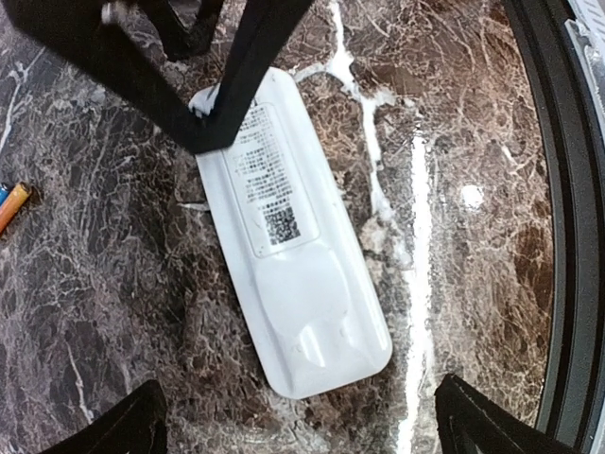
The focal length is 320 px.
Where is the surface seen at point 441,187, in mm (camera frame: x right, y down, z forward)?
(65, -18, 133)

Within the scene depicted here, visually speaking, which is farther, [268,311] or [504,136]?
[504,136]

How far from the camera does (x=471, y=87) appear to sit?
0.459 feet

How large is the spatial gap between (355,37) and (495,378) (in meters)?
0.182

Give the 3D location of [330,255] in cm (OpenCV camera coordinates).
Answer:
(1.3, 1.0, 11.6)

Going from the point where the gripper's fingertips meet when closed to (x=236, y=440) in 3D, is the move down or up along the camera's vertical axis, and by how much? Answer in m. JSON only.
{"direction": "down", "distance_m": 0.040}

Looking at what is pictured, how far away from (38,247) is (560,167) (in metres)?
0.286

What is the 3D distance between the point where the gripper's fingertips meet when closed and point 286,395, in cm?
2.2

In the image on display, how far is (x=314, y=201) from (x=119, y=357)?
0.114 meters

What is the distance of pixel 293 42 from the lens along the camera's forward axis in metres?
0.147

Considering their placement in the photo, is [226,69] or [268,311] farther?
[268,311]

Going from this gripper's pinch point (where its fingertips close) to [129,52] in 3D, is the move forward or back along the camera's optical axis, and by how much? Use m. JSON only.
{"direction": "back", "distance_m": 0.029}

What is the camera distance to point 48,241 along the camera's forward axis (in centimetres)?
13.8

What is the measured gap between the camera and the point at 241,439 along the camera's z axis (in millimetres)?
122

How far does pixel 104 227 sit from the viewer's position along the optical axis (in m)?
0.138

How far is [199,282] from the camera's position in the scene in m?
0.132

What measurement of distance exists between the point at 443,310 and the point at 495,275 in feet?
0.101

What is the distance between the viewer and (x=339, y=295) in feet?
0.376

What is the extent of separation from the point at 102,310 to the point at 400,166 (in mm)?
153

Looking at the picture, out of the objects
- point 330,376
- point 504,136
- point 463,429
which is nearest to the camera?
point 463,429

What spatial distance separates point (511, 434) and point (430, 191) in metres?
0.104

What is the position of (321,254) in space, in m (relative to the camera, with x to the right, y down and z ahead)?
(0.010, 0.010, 0.116)

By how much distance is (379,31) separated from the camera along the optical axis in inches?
5.76

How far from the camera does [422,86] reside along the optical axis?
0.462ft

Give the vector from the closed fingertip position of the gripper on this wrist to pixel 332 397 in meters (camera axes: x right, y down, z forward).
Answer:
(0.013, 0.017, 0.031)

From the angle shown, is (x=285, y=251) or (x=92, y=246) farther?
(x=92, y=246)

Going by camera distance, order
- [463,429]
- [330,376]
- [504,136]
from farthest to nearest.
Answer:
1. [504,136]
2. [330,376]
3. [463,429]
